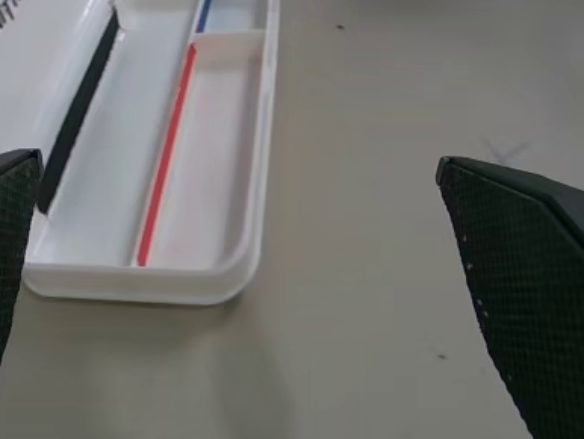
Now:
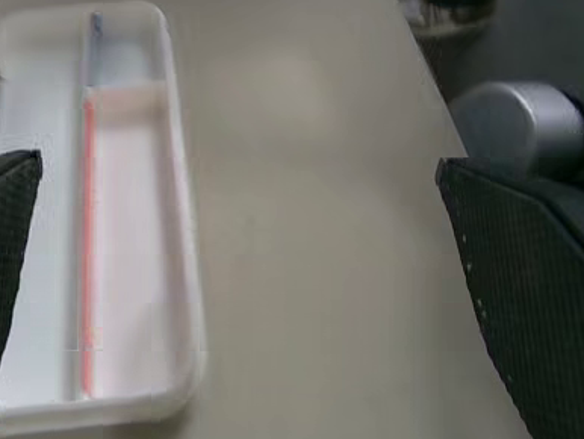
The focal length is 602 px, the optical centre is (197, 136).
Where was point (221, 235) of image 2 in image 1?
hidden
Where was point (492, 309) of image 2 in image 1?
on the gripper
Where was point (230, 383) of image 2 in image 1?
out of view
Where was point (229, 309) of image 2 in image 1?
out of view
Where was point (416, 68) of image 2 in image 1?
out of view
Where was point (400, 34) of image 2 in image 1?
out of view
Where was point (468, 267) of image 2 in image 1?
on the gripper
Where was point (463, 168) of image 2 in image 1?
on the gripper
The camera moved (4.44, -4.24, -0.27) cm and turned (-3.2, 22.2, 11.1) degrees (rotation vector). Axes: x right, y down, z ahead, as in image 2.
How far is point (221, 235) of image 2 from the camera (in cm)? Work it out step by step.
Match in image 1: hidden, so can't triangulate
Depth ≈ 22.2 cm
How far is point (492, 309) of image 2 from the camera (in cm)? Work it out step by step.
Match in image 1: it moves with the camera, so can't triangulate
Depth ≈ 8.3 cm
